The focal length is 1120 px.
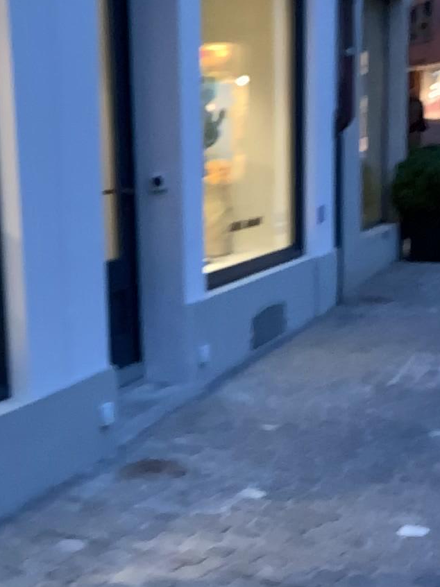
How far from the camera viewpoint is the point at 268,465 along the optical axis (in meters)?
4.38

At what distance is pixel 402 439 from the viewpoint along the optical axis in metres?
4.74

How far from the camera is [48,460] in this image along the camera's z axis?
13.5 feet

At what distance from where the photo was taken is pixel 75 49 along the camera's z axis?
4.34 meters
